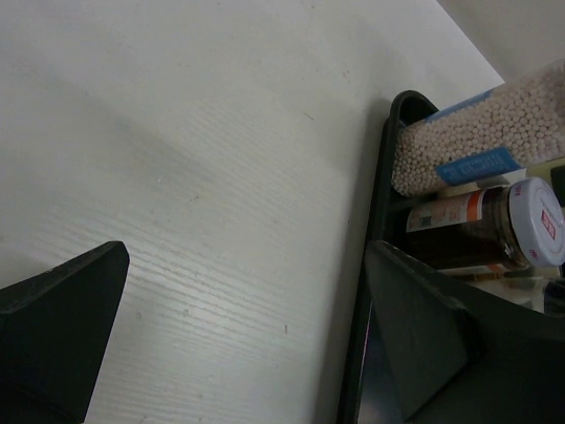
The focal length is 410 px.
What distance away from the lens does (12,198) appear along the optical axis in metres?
0.166

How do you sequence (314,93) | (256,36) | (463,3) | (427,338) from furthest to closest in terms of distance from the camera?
1. (463,3)
2. (314,93)
3. (256,36)
4. (427,338)

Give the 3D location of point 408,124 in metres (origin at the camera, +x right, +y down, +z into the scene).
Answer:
(0.113, -0.079, 0.374)

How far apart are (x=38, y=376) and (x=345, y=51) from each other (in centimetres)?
32.4

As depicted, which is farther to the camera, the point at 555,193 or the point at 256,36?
the point at 555,193

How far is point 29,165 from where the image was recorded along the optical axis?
6.80 inches

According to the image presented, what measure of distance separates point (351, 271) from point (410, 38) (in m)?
0.266

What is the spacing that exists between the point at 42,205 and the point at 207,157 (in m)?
0.091

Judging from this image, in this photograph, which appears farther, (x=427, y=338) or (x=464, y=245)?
(x=464, y=245)

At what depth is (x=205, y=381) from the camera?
205 millimetres

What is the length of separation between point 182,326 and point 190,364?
0.062ft

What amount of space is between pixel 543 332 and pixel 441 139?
0.842ft

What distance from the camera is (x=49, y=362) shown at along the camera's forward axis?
0.309 ft

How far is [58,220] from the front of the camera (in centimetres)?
17.6

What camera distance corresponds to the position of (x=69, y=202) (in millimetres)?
180

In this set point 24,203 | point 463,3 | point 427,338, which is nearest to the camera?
point 427,338

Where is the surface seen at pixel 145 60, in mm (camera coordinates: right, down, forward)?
(-76, -84, 220)

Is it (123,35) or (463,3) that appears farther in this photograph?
(463,3)

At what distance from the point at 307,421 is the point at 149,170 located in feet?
0.555

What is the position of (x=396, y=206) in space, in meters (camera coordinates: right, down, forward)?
(0.093, -0.005, 0.341)

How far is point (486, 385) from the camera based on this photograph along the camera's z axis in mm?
74

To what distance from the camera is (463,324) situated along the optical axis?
81 mm

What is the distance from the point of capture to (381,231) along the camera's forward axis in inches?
11.33
